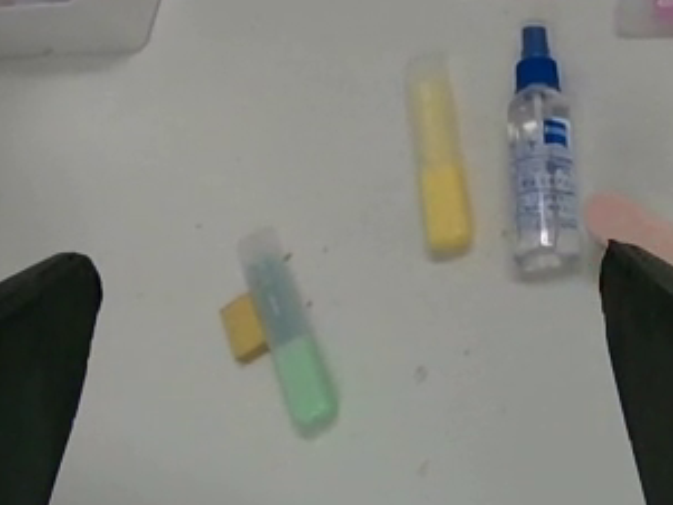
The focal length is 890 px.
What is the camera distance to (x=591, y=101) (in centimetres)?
44.9

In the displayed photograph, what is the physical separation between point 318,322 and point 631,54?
0.220 metres

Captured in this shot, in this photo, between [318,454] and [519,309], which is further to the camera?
[318,454]

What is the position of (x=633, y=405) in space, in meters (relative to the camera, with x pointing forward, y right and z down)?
(0.132, 0.044, 0.023)

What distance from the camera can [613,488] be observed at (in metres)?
0.399

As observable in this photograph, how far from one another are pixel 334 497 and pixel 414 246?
13.4cm

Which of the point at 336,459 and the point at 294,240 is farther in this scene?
the point at 294,240

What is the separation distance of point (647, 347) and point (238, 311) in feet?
1.302

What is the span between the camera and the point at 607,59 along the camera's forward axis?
45.1 centimetres

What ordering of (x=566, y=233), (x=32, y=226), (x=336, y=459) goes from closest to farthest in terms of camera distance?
1. (x=566, y=233)
2. (x=336, y=459)
3. (x=32, y=226)

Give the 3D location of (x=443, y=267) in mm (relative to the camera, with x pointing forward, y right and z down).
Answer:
(465, 56, 7)

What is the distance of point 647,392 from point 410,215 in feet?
1.181

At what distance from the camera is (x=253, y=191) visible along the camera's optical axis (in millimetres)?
537

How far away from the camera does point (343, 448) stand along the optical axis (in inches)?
18.33

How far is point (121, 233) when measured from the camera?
0.578 meters

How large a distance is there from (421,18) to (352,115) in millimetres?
71

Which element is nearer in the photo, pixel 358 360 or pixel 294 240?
pixel 358 360

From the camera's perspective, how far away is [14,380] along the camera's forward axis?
12.0 centimetres

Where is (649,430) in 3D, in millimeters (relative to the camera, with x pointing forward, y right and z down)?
(125, 44, 25)

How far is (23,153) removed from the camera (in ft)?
2.112

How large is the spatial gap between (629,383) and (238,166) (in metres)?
0.433

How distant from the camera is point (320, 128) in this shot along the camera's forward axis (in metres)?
0.526

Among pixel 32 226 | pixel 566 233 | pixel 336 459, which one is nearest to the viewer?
pixel 566 233
